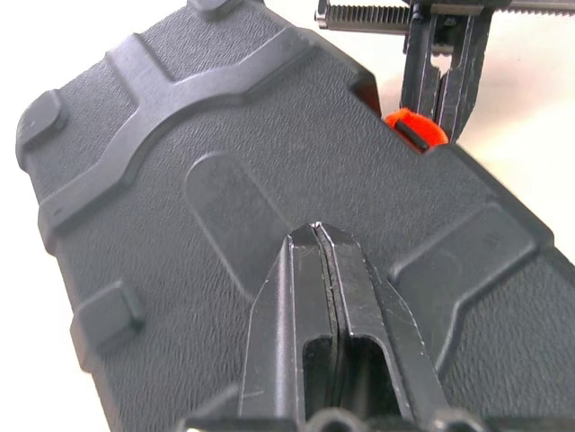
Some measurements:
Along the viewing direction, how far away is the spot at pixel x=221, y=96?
About 0.14 metres
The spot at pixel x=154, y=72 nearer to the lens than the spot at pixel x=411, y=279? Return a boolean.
False
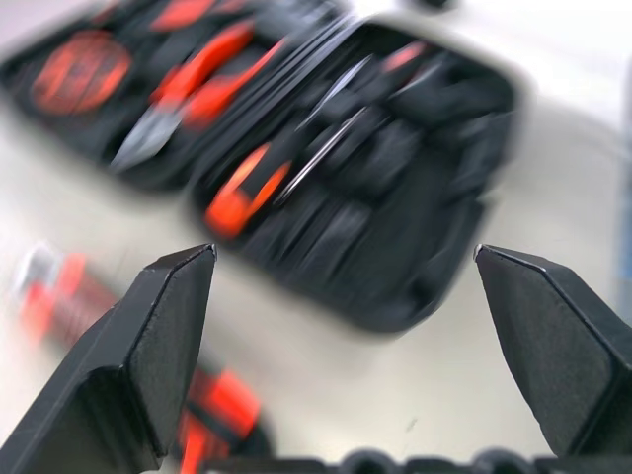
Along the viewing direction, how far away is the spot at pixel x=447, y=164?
About 0.25 metres
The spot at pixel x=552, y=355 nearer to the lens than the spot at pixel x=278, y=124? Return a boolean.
True
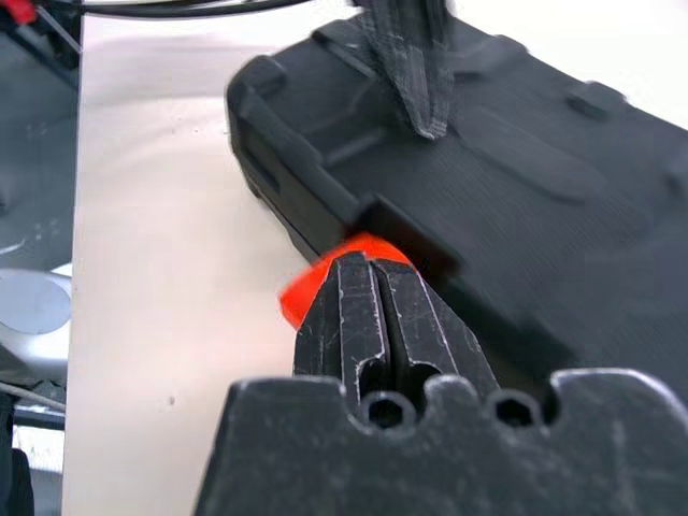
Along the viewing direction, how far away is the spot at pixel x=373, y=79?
About 0.18 metres
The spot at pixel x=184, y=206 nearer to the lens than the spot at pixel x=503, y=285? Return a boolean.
False
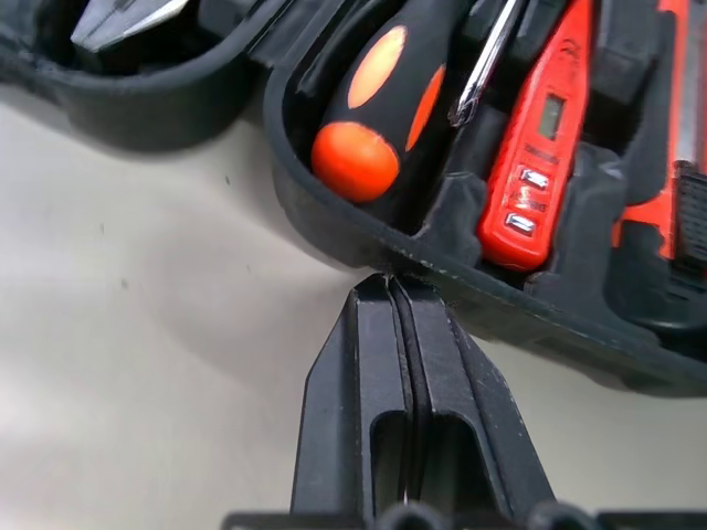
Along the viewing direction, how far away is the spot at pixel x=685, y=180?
About 0.11 metres
